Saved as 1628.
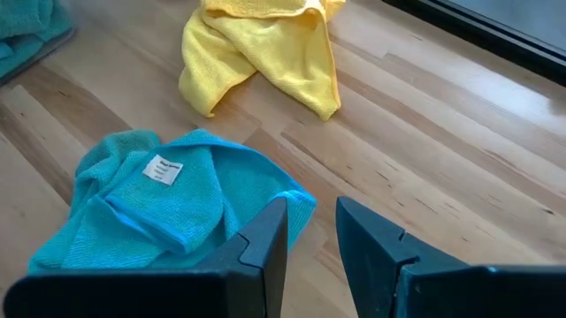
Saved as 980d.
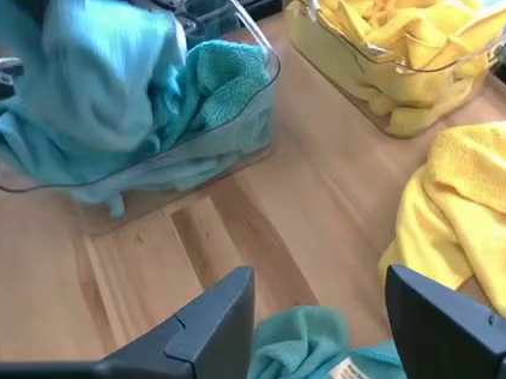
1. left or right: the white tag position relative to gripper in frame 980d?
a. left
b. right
b. right
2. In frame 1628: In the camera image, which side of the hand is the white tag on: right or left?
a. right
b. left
b. left
